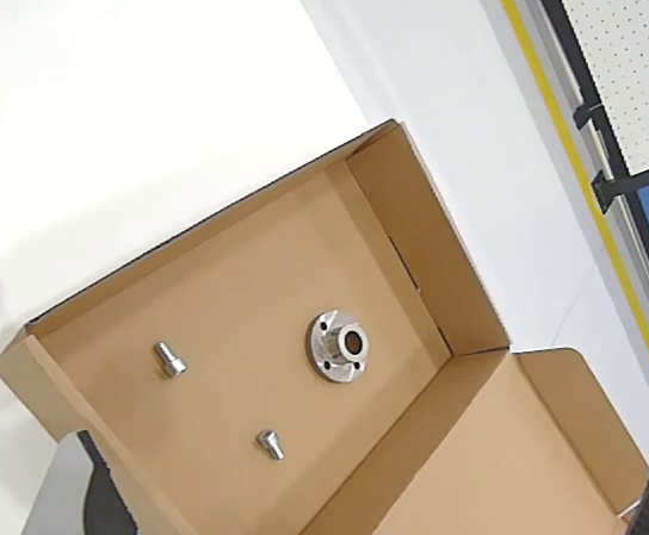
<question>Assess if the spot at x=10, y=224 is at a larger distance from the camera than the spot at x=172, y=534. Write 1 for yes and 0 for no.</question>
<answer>1</answer>
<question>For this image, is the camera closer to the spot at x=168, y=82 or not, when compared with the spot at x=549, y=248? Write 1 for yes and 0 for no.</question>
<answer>1</answer>
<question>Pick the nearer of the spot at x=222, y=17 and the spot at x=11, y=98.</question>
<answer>spot at x=11, y=98</answer>
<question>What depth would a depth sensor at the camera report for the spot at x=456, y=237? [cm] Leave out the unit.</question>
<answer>45.2</answer>
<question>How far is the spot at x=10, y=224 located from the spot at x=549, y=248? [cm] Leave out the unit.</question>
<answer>156.8</answer>
